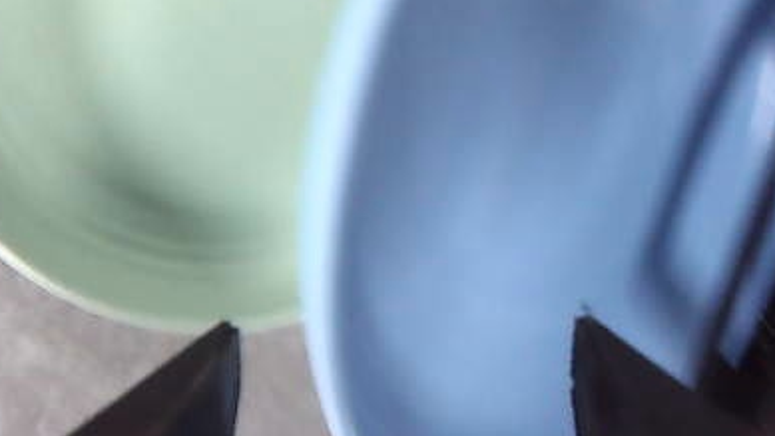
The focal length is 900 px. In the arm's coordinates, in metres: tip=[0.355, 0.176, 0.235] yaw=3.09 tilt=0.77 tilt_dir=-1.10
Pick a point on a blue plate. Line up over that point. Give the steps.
Blue plate: at (584, 138)
Going straight down, the gripper lands at: (660, 375)
Gap right in the image ≈ -0.001 m
Gap up in the image ≈ 0.059 m
Image right, in the arm's axes = (cos(yaw), sin(yaw)) = (cos(3.09), sin(3.09)) = (-0.999, 0.052)
Image up, in the arm's axes = (-sin(yaw), cos(yaw)) = (-0.052, -0.999)
Move = gap right * image right + gap up * image up = -0.001 * (-0.999, 0.052) + 0.059 * (-0.052, -0.999) = (-0.002, -0.059) m
Goal = tip + move = (0.355, 0.176) + (-0.002, -0.059) = (0.353, 0.117) m
Length of the move = sqrt((-0.002)^2 + (-0.059)^2) = 0.059 m
Already lined up (within 0.02 m)? 0.059 >= 0.02, so no
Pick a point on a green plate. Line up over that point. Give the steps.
Green plate: at (126, 0)
Going straight down, the gripper lands at: (660, 375)
Gap right in the image ≈ -0.146 m
Gap up in the image ≈ 0.117 m
Image right, in the arm's axes = (cos(yaw), sin(yaw)) = (cos(3.09), sin(3.09)) = (-0.999, 0.052)
Image up, in the arm's axes = (-sin(yaw), cos(yaw)) = (-0.052, -0.999)
Move = gap right * image right + gap up * image up = -0.146 * (-0.999, 0.052) + 0.117 * (-0.052, -0.999) = (0.140, -0.124) m
Goal = tip + move = (0.355, 0.176) + (0.140, -0.124) = (0.495, 0.052) m
Length of the move = sqrt(0.140^2 + (-0.124)^2) = 0.187 m
Already lined up (within 0.02 m)? 0.187 >= 0.02, so no
